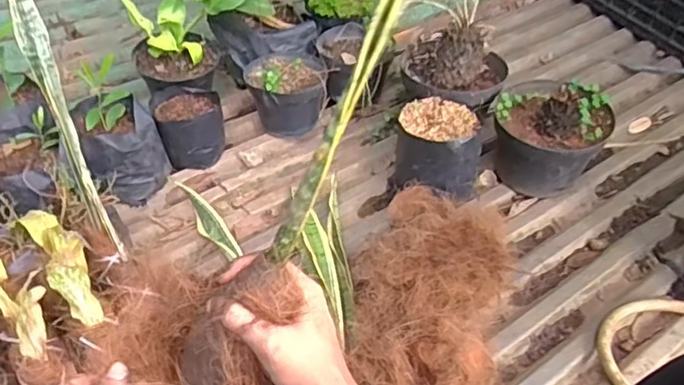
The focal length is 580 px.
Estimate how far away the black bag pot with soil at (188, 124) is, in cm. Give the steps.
Edge pixels: (179, 87), (179, 170)
Physical span ≈ 16.8 cm
Span in pixels = 170 - 87 = 83 px
Distance = focal length * physical span / span in pixels = 580 * 16.8 / 83 = 117.4 cm
